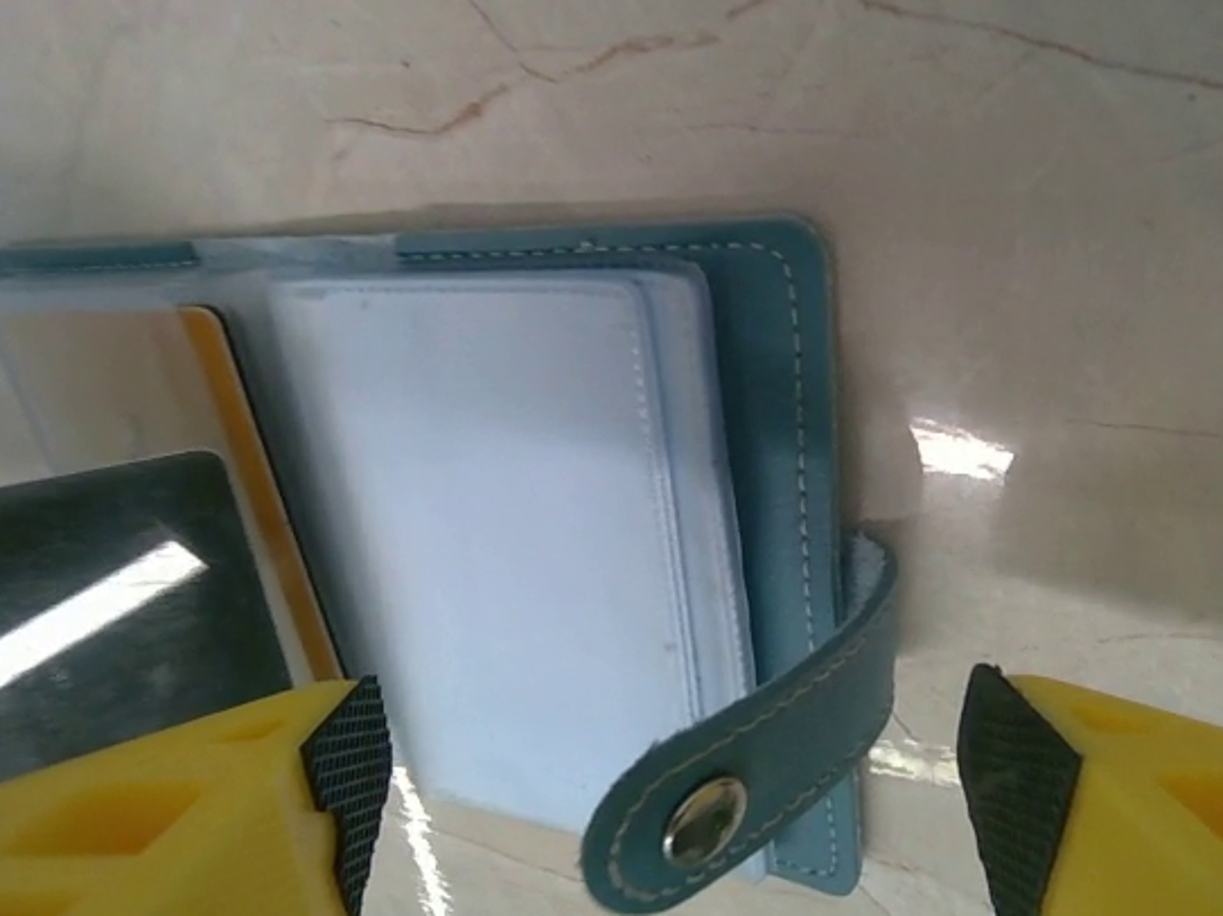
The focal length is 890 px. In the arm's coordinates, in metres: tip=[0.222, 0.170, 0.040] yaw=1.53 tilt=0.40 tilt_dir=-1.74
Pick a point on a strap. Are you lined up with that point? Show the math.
Strap: at (817, 716)
Spot straight below the gripper: (673, 725)
Error right in the picture ≈ 0.014 m
Error up in the picture ≈ 0.000 m
Picture right, in the arm's axes = (cos(yaw), sin(yaw)) = (cos(1.53), sin(1.53)) = (0.041, 0.999)
Picture up, in the arm's axes = (-sin(yaw), cos(yaw)) = (-0.999, 0.041)
Move = error right · picture right + error up · picture up = 0.014 · (0.041, 0.999) + 0.000 · (-0.999, 0.041) = (0.001, 0.014) m
New position = tip + move = (0.222, 0.170) + (0.001, 0.014) = (0.223, 0.184) m
Length of the move = √(0.001² + 0.014²) = 0.014 m
Lined up (within 0.02 m)? 0.014 < 0.02, so yes
